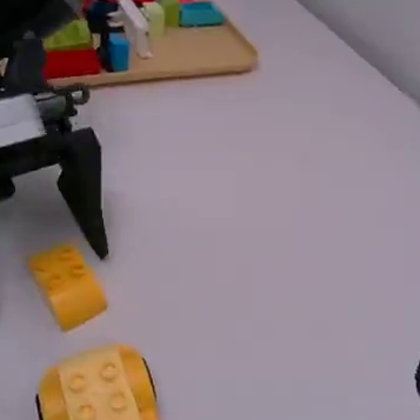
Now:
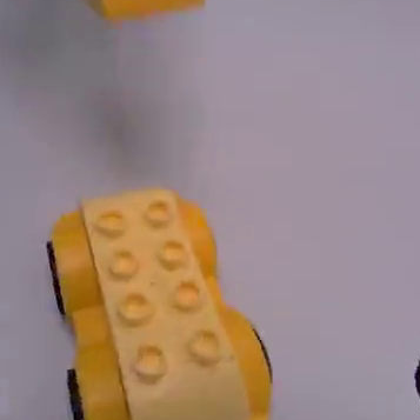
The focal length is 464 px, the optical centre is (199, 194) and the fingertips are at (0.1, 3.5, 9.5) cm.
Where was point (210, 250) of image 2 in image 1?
[147, 388]
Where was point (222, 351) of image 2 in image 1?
out of view
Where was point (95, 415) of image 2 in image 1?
out of view
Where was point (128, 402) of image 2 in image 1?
out of view
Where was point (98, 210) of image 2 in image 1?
[68, 373]
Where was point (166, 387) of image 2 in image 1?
out of view
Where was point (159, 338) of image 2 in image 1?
out of view
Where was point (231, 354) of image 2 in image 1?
out of view
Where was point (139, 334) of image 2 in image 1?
out of view
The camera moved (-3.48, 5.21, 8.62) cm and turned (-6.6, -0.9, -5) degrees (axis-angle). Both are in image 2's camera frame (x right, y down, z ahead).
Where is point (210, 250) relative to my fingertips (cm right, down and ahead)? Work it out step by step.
In image 1: (147, 388)
Lens distortion: small
With the camera's turn undone = (147, 388) rotated by (6.6, 0.9, 5) degrees = (143, 323)
Parallax in y = 323 − 250 = 73 px
Pixels from centre = 323 − 194 = 129 px
Depth = (focal length × move down − pixels from centre × move ahead) ÷ parallax = (464 × 5.21 − 129 × 8.62) ÷ 73 = (2417.44 − 1111.98) ÷ 73 = 1305.46 ÷ 73 = 17.9 cm
Right of the camera = (x − centre x) × depth ÷ focal length = (210 − 199) × 17.9 ÷ 464 = 0.4 cm
Down from the camera = (y − centre y) × depth ÷ focal length = (250 − 194) × 17.9 ÷ 464 = 2.2 cm
Offset = (right, down, depth) − fingertips = (0.4, 2.2, 17.9) − (0.1, 3.5, 9.5) = (0.3, -1.3, 8.4) cm
Between the fingers? no
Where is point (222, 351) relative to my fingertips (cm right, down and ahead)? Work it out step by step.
In image 1: out of view, so can't triangulate
Depth ≈ 13.2 cm
Right of the camera = (x − centre x) × depth ÷ focal length = (222 − 199) × 13.2 ÷ 464 = 0.7 cm
Down from the camera = (y − centre y) × depth ÷ focal length = (351 − 194) × 13.2 ÷ 464 = 4.5 cm
Offset = (right, down, depth) − fingertips = (0.7, 4.5, 13.2) − (0.1, 3.5, 9.5) = (0.6, 1.0, 3.7) cm
Between the fingers? no
